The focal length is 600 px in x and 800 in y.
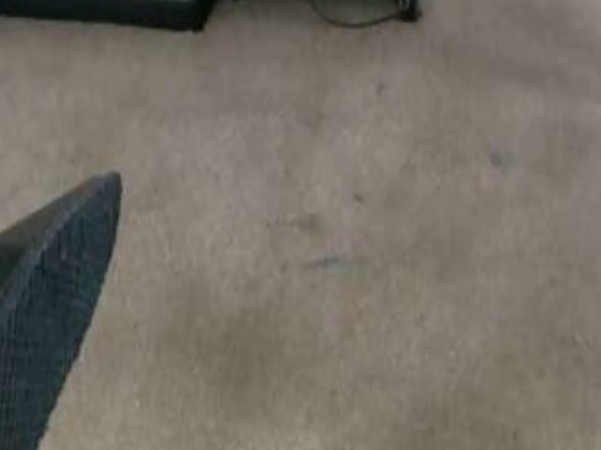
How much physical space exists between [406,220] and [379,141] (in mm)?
121

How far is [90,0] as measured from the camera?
1020 millimetres

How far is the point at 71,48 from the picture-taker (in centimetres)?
100.7

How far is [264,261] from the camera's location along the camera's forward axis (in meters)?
0.74

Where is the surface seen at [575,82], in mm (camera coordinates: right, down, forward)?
(424, -164, 897)

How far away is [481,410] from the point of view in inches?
24.01

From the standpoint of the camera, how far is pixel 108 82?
0.95 metres

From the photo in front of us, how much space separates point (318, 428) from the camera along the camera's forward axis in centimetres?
61.2

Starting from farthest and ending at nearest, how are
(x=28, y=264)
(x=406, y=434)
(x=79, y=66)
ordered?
(x=79, y=66)
(x=406, y=434)
(x=28, y=264)

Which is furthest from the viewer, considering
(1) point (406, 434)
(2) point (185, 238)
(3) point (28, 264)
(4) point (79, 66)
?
(4) point (79, 66)

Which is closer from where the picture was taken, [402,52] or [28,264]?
[28,264]

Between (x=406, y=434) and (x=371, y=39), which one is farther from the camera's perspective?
(x=371, y=39)

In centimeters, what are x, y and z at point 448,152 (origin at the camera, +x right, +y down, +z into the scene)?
(20.7, -7.6, 82.5)

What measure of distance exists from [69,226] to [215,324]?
60.5 centimetres

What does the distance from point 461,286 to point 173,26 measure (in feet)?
1.98

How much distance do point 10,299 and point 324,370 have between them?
1.911 ft

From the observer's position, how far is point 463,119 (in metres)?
0.86

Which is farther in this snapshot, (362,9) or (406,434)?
(362,9)

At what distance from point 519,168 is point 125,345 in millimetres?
530

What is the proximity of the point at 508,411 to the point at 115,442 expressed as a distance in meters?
0.40

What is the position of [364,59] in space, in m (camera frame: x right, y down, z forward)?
(0.105, -0.201, 0.951)

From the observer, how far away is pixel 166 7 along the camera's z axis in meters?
1.00

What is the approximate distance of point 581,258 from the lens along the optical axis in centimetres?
70.8
